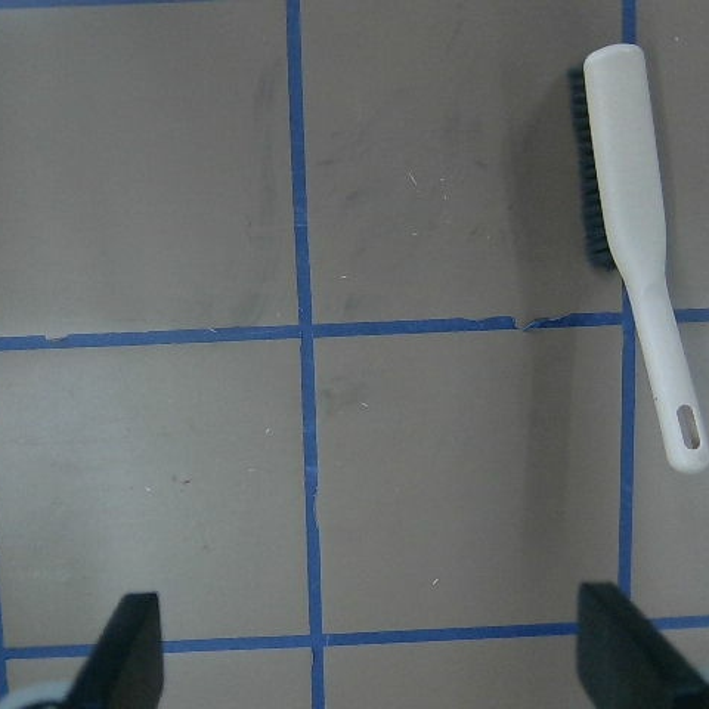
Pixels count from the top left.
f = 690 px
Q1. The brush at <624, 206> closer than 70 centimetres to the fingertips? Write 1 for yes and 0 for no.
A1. 1

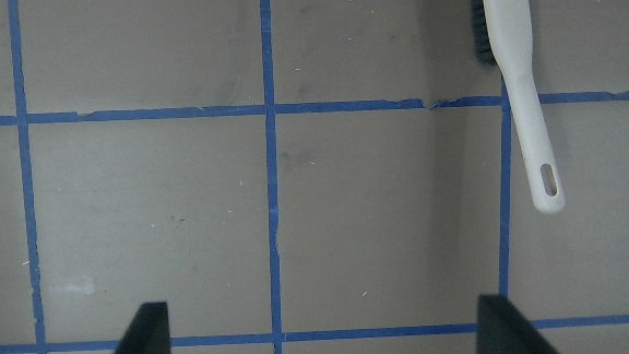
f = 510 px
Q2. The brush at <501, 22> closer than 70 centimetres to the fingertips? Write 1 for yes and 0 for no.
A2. 1

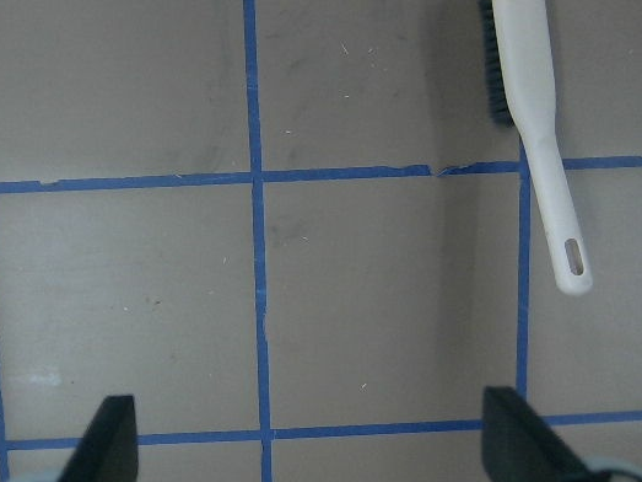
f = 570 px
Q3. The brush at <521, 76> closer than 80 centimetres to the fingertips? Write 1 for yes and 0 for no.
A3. 1

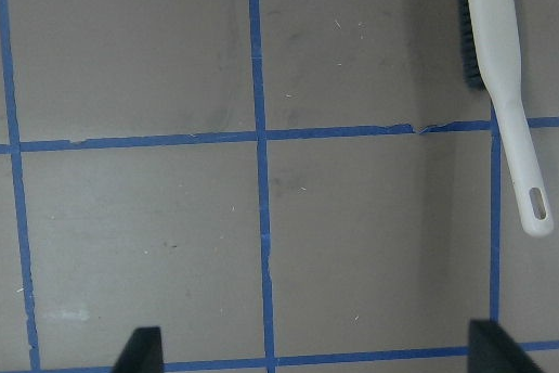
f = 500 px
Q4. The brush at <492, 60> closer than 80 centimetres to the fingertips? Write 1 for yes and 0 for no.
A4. 1

